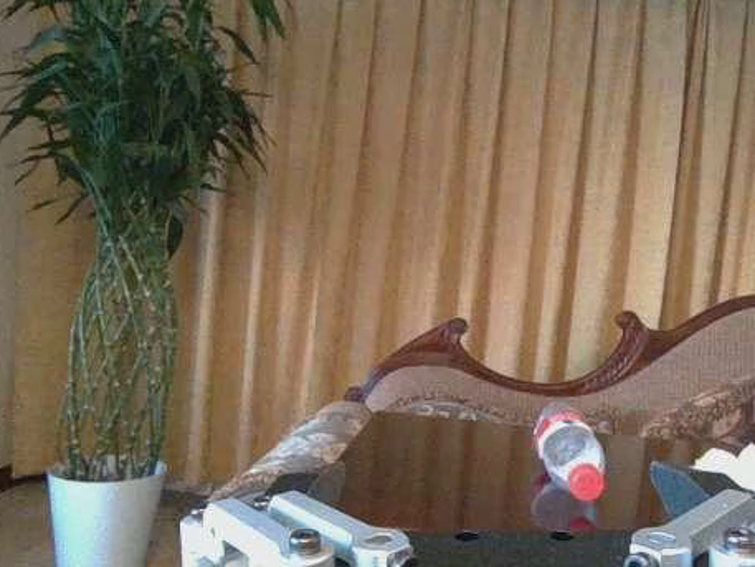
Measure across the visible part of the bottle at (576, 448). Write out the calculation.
True size ≈ 6.1 cm
Endpoints: (543, 465), (595, 440)
Apparent size = √((595 - 543)² + (465 - 440)²) = 58 px
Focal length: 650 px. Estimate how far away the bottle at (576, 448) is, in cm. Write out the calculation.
Depth = focal length × true size / apparent size = 650 × 6.1 / 58 = 68.4 cm
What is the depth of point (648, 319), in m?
2.63
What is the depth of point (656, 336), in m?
2.18
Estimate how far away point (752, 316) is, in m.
2.14
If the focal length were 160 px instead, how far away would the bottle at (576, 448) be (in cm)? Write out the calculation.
Depth = focal length × true size / apparent size = 160 × 6.1 / 58 = 16.8 cm
